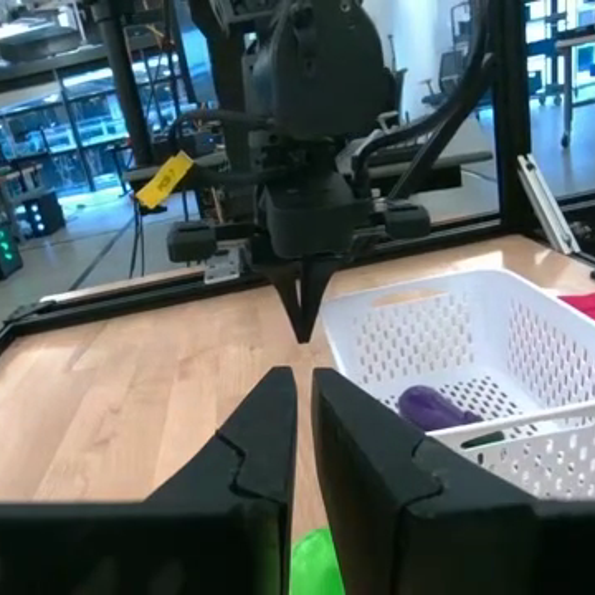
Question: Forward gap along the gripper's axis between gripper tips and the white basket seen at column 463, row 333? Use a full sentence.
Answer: The white basket seen at column 463, row 333 lies ahead of the gripper tips, along the gripper axis, by 29.7 cm.

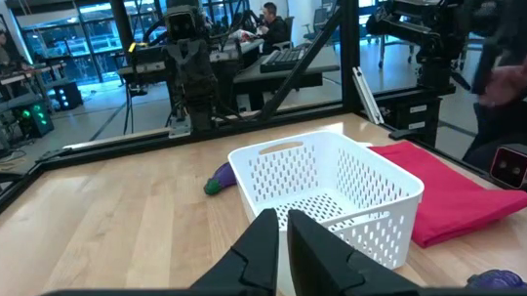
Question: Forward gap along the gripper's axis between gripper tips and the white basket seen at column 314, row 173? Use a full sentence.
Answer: The white basket seen at column 314, row 173 lies ahead of the gripper tips, along the gripper axis, by 31.9 cm.

